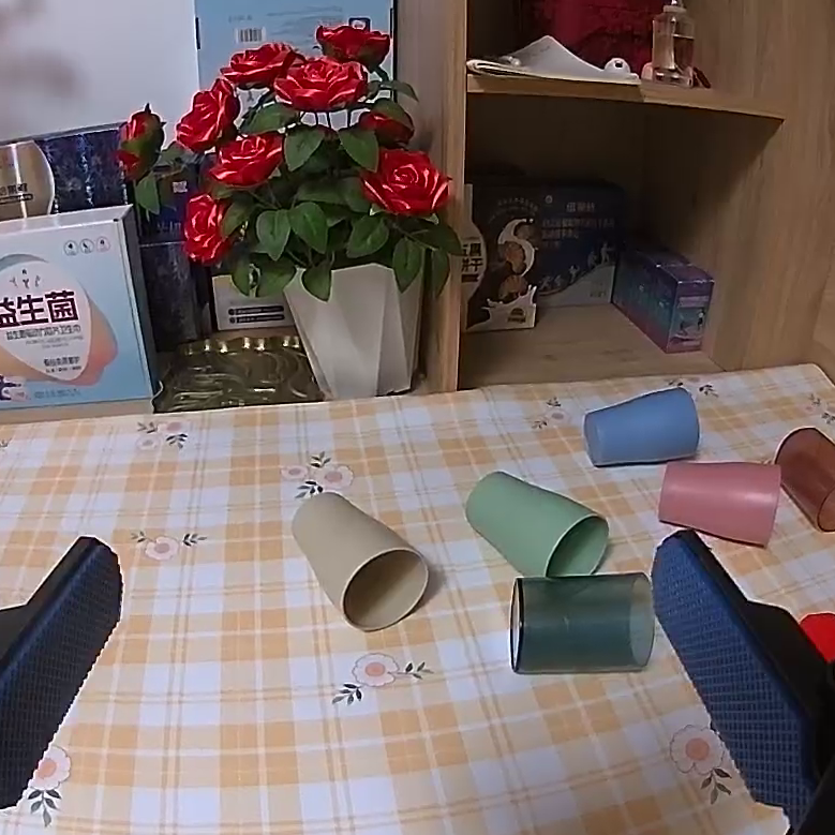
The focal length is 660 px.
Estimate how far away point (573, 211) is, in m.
0.978
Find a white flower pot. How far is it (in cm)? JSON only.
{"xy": [360, 336], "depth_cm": 72.9}
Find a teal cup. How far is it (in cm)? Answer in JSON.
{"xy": [538, 528], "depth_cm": 46.7}
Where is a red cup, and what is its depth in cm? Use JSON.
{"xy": [824, 480], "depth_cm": 50.2}
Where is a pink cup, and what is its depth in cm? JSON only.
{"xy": [722, 500], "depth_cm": 49.8}
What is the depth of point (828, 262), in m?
0.753
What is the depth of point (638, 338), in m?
0.952
